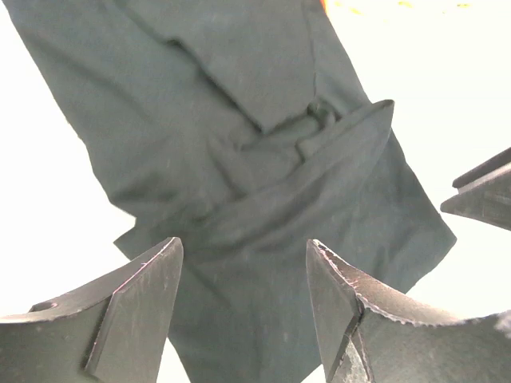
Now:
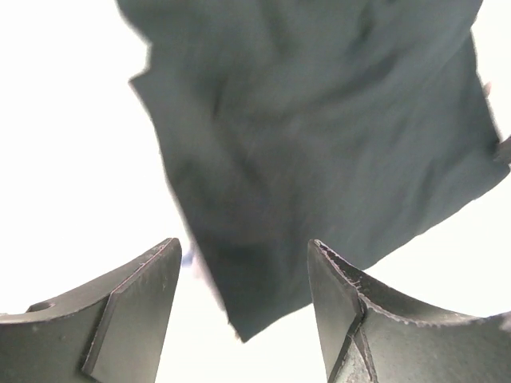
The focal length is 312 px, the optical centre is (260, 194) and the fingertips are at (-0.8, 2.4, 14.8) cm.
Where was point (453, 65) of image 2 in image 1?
[382, 163]
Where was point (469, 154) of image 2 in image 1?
[414, 234]
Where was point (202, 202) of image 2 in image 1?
[182, 333]
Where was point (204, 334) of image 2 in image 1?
out of view
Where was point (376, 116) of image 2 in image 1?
[318, 225]
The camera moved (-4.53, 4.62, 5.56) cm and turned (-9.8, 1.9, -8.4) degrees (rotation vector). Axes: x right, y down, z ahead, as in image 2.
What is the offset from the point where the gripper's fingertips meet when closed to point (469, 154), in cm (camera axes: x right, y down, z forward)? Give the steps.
Same point in image 1: (414, 234)
Lens distortion: small
Without the rotation = (414, 234) rotated by (9.8, -1.9, 8.4) degrees = (396, 201)
Shift in x = 396 - 469 = -73 px
Pixels from centre = 396 - 260 = 136 px
Depth = (focal length × move right - pixels from centre × move ahead) / shift = (312 × (-4.53) - 136 × 5.56) / (-73) = (-1413.36 - 756.16) / (-73) = -2169.52 / (-73) = 29.7 cm
Right of the camera ≈ 20.2 cm
Down from the camera ≈ -3.8 cm
From the fingertips = (right, down, depth) - fingertips = (20.2, -3.8, 29.7) - (-0.8, 2.4, 14.8) = (21.0, -6.2, 14.9) cm
Would the fingertips close on that exact spot? no
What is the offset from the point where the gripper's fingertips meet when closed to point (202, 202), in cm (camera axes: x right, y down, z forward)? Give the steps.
Same point in image 1: (182, 333)
Lens distortion: small
Without the rotation = (182, 333) rotated by (9.8, -1.9, 8.4) degrees = (161, 261)
Shift in y = 261 - 202 = 59 px
Pixels from centre = 261 - 194 = 67 px
Depth = (focal length × move down - pixels from centre × move ahead) / shift = (312 × 4.62 - 67 × 5.56) / 59 = (1441.44 - 372.52) / 59 = 1068.92 / 59 = 18.1 cm
Right of the camera = (x - centre x) × depth / focal length = (202 - 260) × 18.1 / 312 = -3.4 cm
Down from the camera = (y - centre y) × depth / focal length = (202 - 194) × 18.1 / 312 = 0.5 cm
From the fingertips = (right, down, depth) - fingertips = (-3.4, 0.5, 18.1) - (-0.8, 2.4, 14.8) = (-2.6, -1.9, 3.3) cm
Would the fingertips close on that exact spot? no
